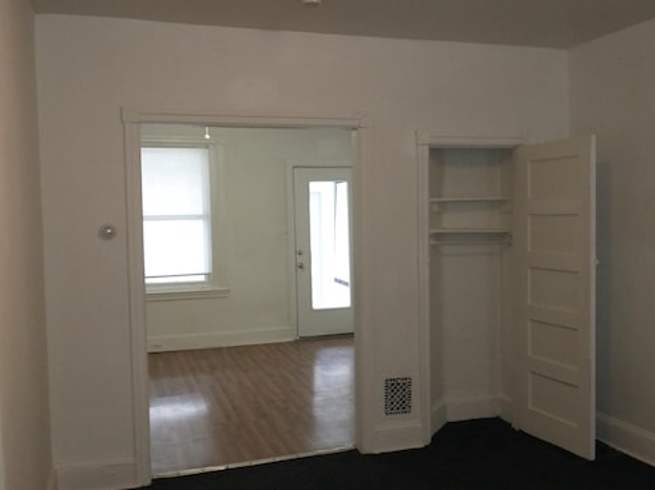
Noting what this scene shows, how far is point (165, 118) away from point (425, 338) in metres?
2.04

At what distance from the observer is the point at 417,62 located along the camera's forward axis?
13.4 ft

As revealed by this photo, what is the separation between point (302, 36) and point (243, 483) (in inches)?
101

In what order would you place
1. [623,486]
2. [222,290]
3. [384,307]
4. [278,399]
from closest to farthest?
[623,486]
[384,307]
[278,399]
[222,290]

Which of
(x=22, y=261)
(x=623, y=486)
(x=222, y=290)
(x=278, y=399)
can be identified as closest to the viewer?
(x=22, y=261)

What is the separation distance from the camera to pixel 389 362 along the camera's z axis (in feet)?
13.3

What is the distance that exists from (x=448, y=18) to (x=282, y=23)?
92cm

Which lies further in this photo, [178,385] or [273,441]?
[178,385]

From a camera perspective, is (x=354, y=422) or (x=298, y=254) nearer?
(x=354, y=422)

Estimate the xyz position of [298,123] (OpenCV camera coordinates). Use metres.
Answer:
(-0.17, -0.71, 3.87)

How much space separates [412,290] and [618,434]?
1534mm

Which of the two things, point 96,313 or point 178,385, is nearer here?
point 96,313

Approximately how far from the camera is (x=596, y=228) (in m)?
4.10

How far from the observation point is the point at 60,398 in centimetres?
352

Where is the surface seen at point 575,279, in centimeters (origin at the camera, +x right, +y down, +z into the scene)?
(146, 21, 385)

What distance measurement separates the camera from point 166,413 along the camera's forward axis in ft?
16.3

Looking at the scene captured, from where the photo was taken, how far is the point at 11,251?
2327 millimetres

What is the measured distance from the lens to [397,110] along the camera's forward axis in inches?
159

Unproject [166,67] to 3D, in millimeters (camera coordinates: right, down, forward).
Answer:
(-879, -971, 3646)

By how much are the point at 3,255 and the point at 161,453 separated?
2320 mm

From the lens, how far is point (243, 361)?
21.9ft

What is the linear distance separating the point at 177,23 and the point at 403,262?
189 cm

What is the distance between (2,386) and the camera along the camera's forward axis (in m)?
2.02
